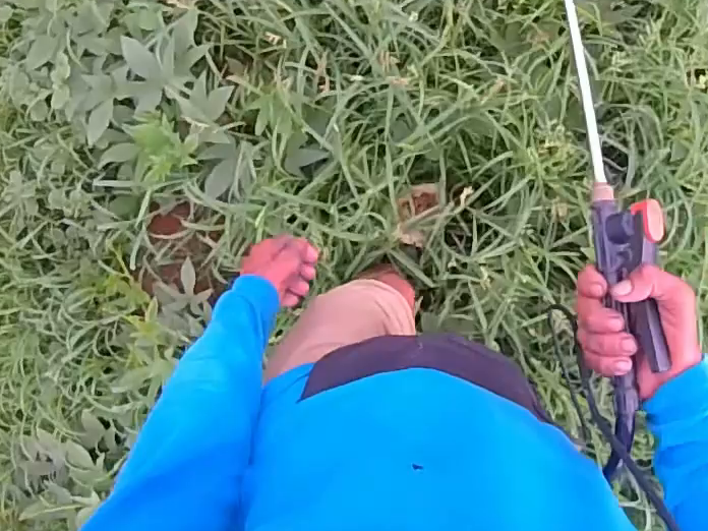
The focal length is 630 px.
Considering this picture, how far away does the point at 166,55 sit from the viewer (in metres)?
0.997

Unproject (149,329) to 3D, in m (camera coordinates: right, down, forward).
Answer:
(-0.341, 0.107, 0.994)

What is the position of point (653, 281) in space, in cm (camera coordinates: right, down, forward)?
(21.6, 1.4, 41.7)

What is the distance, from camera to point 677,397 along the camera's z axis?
1.426 feet

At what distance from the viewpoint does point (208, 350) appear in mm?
570

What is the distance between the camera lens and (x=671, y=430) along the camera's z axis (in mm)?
433

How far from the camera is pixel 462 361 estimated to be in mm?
561

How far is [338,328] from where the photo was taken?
0.666 metres

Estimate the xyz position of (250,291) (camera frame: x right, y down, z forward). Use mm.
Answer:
(-108, 27, 645)

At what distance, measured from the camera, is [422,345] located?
563 millimetres

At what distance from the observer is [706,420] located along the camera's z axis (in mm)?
418

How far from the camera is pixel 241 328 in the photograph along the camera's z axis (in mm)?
608

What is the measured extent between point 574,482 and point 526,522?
0.083 m

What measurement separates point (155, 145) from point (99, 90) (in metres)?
0.164
